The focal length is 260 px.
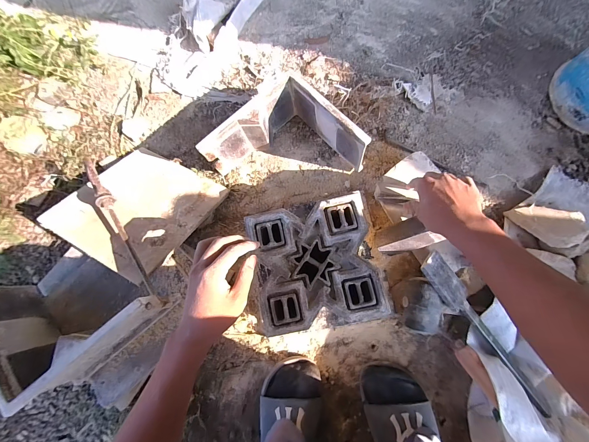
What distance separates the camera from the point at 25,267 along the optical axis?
587 mm

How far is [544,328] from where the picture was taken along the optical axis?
0.267 metres

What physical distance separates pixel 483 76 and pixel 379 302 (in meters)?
0.549

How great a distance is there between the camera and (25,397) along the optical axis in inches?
14.38

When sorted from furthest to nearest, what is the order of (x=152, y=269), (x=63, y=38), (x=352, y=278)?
(x=63, y=38) > (x=152, y=269) > (x=352, y=278)

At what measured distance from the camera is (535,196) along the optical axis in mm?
520

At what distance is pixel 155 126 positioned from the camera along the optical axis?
24.81 inches

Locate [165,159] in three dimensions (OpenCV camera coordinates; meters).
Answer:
(-0.296, -0.142, 0.605)

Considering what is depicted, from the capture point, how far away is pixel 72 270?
1.726 ft

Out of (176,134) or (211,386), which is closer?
(211,386)

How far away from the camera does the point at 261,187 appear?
1.917 ft

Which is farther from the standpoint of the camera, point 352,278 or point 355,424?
point 355,424

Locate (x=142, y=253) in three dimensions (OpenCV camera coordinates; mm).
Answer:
(-274, 59, 473)

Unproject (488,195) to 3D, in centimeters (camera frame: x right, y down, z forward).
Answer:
(39.9, -5.2, 54.0)

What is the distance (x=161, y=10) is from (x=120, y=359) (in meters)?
0.824

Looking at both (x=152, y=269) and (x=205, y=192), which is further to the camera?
(x=205, y=192)

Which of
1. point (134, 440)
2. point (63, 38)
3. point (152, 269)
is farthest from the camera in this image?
point (63, 38)

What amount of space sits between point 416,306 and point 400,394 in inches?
6.25

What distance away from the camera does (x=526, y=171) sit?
537mm

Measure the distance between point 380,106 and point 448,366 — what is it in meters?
0.543

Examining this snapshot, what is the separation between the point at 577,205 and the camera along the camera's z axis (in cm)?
51.4

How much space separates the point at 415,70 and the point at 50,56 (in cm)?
87.1

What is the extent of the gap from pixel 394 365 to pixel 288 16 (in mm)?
821
